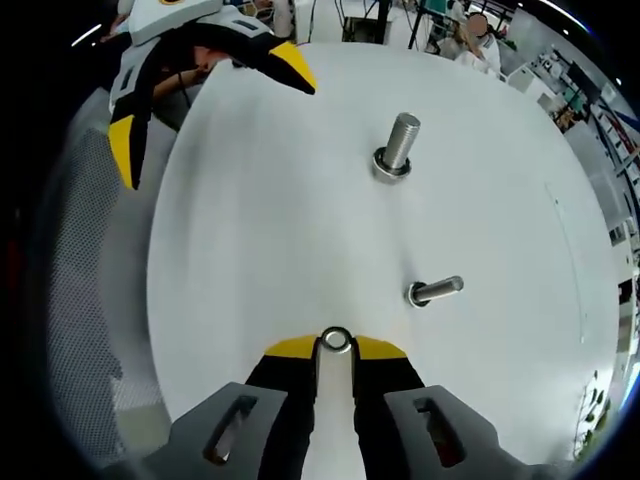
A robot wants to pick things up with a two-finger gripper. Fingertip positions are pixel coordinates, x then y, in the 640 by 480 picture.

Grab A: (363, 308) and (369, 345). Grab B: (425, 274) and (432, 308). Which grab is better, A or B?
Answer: B

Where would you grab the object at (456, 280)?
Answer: [[403, 288], [458, 294]]

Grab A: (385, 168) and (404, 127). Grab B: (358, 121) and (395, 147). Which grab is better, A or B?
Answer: A

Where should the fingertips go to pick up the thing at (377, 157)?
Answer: [[375, 139], [420, 154]]

